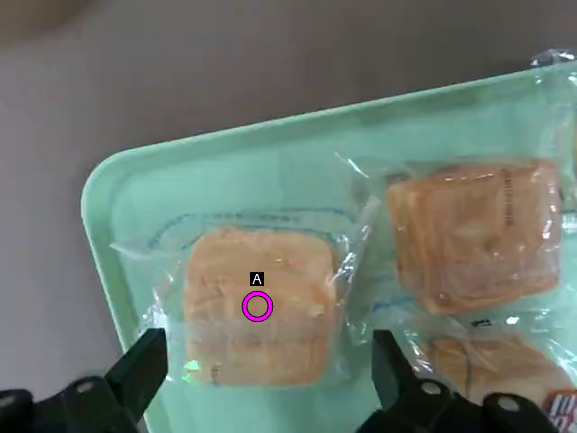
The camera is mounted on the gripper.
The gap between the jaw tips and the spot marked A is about 0.8 inches.
